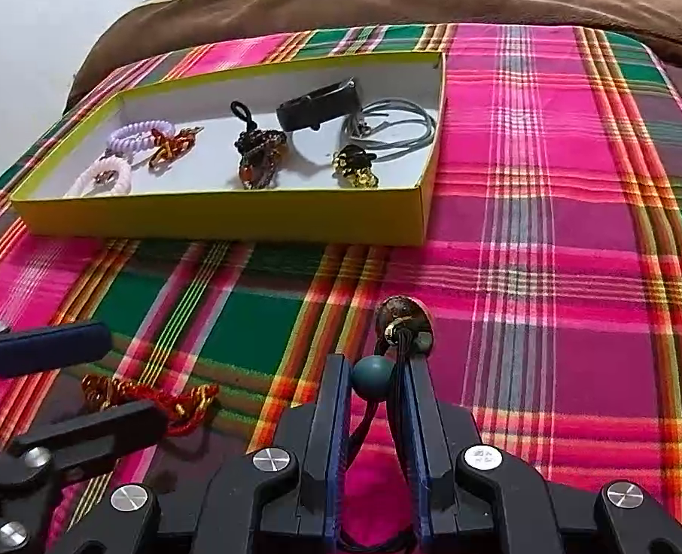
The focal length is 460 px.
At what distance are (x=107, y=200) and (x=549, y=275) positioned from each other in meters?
0.221

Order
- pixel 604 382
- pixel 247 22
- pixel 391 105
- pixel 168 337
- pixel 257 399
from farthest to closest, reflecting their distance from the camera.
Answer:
1. pixel 247 22
2. pixel 391 105
3. pixel 168 337
4. pixel 257 399
5. pixel 604 382

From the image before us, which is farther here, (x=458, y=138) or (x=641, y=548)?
(x=458, y=138)

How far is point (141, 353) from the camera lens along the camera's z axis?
19.3 cm

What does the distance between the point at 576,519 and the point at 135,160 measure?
0.341 metres

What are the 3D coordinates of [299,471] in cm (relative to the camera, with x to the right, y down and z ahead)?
(-0.8, 3.6, 8.0)

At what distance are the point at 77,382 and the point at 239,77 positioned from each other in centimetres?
24.2

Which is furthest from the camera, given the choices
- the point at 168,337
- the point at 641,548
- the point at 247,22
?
the point at 247,22

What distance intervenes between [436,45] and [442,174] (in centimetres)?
18.9

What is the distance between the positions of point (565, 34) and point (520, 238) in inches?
10.90

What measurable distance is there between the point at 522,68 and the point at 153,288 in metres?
0.294

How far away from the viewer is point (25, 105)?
1.266m

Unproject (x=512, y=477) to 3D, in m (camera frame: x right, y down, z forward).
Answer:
(0.030, 0.036, 0.073)

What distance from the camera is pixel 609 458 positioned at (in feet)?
0.407

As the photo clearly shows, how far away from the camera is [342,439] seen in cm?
9.3

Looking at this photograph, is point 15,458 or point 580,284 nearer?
point 15,458

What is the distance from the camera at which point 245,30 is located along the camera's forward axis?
2.384 feet

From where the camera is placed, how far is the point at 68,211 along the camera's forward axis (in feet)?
0.803

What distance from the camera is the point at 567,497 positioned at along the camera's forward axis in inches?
2.72

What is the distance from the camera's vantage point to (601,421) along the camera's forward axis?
0.133 metres

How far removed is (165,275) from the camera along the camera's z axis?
0.735 ft

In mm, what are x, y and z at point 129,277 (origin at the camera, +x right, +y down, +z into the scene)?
(-112, 1, 229)

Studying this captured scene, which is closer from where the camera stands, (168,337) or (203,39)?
(168,337)
